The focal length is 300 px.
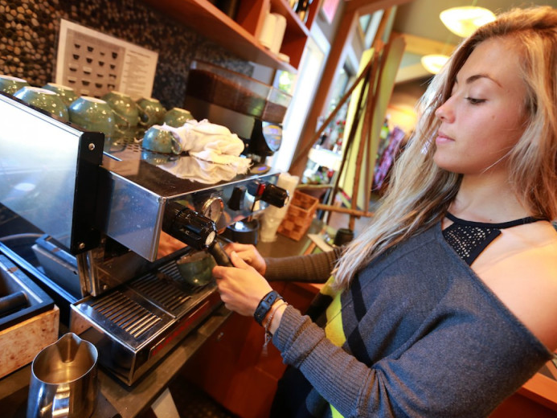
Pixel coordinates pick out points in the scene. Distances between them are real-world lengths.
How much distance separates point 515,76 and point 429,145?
267 mm

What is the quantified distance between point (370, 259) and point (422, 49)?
6462 millimetres

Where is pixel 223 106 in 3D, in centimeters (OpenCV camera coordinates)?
(-21, -39, 113)

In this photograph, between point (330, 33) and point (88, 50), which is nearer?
point (88, 50)

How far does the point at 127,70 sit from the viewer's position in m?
1.05

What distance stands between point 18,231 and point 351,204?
5.71ft

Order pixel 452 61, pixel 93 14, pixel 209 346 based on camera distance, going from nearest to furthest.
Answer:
pixel 452 61 < pixel 93 14 < pixel 209 346

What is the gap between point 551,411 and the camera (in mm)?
938

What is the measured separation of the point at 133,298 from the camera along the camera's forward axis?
2.19 ft

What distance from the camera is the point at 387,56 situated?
6.40ft

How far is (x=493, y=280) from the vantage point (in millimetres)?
481

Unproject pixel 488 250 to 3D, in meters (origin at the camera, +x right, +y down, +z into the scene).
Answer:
(0.37, 0.07, 0.53)

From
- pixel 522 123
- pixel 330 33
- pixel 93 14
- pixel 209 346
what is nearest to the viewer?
pixel 522 123

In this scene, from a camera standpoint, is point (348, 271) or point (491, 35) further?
point (348, 271)

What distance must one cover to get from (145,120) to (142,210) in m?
0.59

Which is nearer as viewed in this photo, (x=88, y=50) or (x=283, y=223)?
(x=88, y=50)

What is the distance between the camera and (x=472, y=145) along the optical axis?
1.84 feet

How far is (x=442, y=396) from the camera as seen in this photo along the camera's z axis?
0.44 m

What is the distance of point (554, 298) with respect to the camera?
16.5 inches

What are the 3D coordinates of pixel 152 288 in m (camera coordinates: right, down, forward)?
(-0.30, 0.19, 0.71)

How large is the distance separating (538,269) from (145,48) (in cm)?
129

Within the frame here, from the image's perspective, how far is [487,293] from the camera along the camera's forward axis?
0.46 m

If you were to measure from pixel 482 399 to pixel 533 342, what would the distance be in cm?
12
